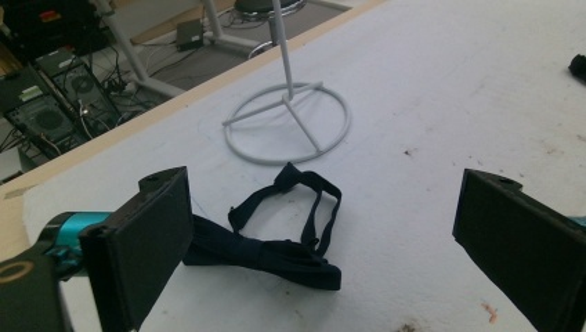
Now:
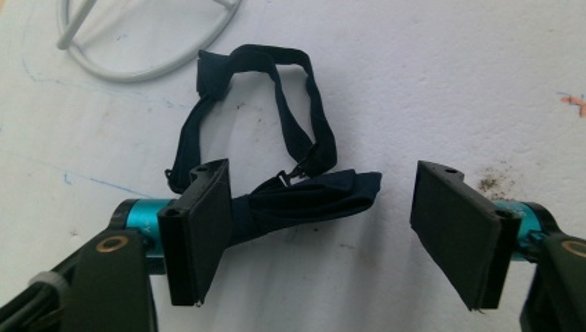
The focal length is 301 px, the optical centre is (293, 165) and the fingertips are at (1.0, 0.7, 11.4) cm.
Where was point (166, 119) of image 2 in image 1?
[248, 185]
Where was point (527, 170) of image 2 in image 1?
out of view
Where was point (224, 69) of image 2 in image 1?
[294, 178]
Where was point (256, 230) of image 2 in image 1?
[255, 261]
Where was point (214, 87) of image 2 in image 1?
[283, 184]
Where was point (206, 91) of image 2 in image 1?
[277, 183]
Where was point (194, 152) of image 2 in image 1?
[250, 209]
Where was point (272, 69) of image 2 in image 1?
[319, 192]
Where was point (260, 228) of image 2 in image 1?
[258, 261]
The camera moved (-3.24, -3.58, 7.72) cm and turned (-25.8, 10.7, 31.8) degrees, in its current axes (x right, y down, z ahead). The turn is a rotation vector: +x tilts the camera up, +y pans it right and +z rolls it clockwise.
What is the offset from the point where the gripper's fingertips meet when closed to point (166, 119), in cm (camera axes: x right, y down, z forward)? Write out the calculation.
Match in image 1: (248, 185)
Lens distortion: small
Without the rotation = (248, 185) rotated by (25.8, -10.7, -31.8) degrees = (166, 89)
Disparity in y = 89 - 119 = -30 px
Pixels from centre = 89 - 165 = -76 px
Depth = (focal length * move down - pixels from centre * move ahead) / disparity = (301 * (-3.58) - (-76) * 7.72) / (-30) = (-1077.58 - (-586.72)) / (-30) = -490.86 / (-30) = 16.4 cm
Right of the camera = (x - centre x) * depth / focal length = (166 - 293) * 16.4 / 301 = -6.9 cm
Down from the camera = (y - centre y) * depth / focal length = (119 - 165) * 16.4 / 301 = -2.5 cm
Offset = (right, down, depth) - fingertips = (-6.9, -2.5, 16.4) - (1.0, 0.7, 11.4) = (-7.9, -3.2, 5.0) cm
If I closed now, would that point be between the fingertips? no
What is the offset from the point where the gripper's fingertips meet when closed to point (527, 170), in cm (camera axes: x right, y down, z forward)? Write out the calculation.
Match in image 1: out of view, so can't triangulate
Depth ≈ 12.6 cm
Right of the camera = (x - centre x) * depth / focal length = (527 - 293) * 12.6 / 301 = 9.8 cm
Down from the camera = (y - centre y) * depth / focal length = (170 - 165) * 12.6 / 301 = 0.2 cm
Offset = (right, down, depth) - fingertips = (9.8, 0.2, 12.6) - (1.0, 0.7, 11.4) = (8.8, -0.5, 1.2) cm
If I closed now, would that point be between the fingertips? no
